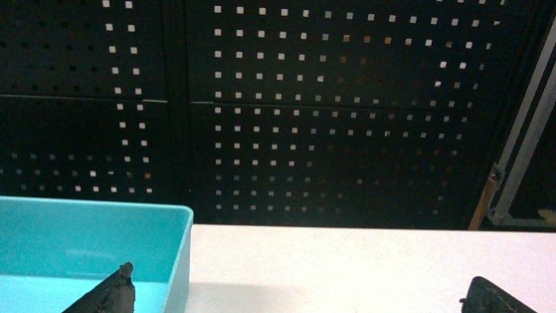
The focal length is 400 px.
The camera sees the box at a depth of 413 mm.
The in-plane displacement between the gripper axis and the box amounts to 278 mm left and 231 mm down.
